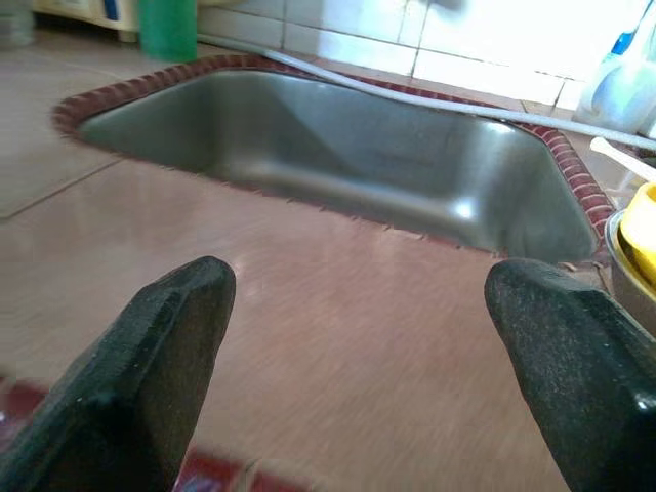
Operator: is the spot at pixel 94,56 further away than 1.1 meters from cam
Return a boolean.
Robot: False
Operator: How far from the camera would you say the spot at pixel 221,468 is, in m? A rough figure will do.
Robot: Roughly 0.11 meters.
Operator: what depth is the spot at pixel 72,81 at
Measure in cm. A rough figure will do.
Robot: Roughly 36 centimeters.
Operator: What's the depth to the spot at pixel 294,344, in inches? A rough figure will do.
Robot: Roughly 6 inches.
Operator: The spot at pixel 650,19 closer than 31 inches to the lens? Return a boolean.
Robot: True
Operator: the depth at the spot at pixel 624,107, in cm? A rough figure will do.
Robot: Roughly 43 centimeters.
